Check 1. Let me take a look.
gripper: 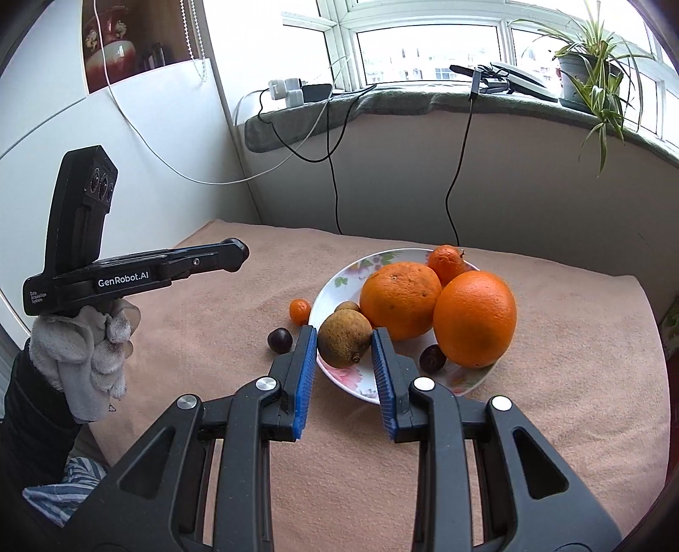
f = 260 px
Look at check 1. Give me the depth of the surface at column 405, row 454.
roughly 15.1 cm

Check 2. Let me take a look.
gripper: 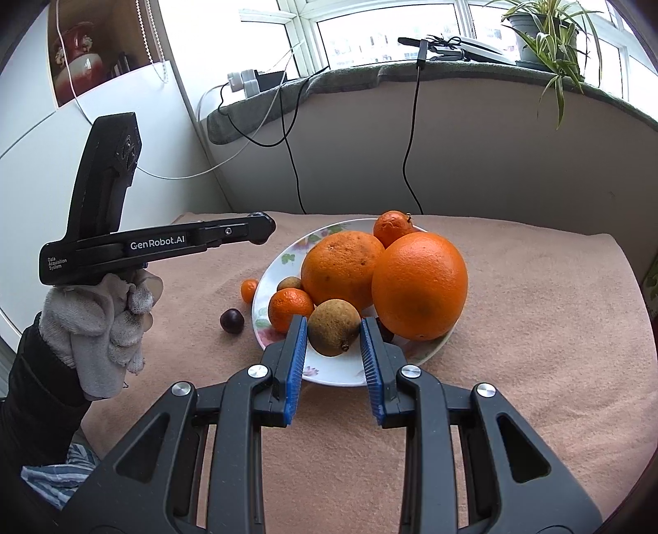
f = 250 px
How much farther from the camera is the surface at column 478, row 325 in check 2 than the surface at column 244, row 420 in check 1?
11.9 cm

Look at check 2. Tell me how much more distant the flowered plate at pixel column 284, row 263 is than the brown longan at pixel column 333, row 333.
roughly 14.0 cm

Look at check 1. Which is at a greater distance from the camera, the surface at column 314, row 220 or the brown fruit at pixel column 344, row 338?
the surface at column 314, row 220

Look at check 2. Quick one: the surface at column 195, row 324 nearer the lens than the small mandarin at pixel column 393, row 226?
nope

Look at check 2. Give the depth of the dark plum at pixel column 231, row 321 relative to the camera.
roughly 22.9 cm

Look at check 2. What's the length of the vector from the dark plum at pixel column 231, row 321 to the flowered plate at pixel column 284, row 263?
roughly 7.9 cm

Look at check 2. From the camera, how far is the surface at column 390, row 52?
roughly 82.4 cm

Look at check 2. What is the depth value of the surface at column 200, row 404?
roughly 6.3 cm

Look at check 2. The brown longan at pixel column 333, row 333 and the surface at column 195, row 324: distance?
roughly 21.9 cm

